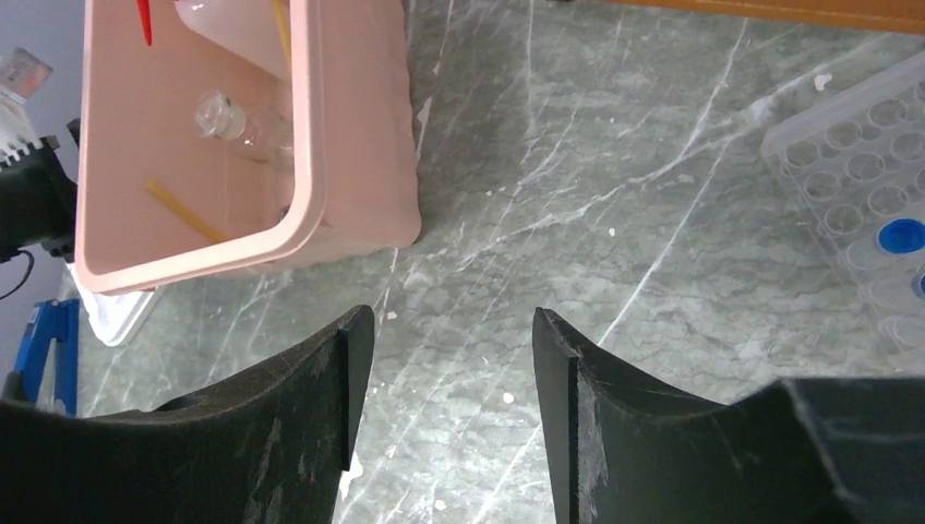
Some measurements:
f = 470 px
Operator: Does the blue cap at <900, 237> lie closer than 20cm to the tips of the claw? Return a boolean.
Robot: true
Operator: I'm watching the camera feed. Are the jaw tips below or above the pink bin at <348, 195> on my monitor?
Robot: below
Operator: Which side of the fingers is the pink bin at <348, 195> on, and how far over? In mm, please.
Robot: left: 64
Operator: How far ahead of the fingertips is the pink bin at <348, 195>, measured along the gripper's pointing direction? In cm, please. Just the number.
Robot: 11.7
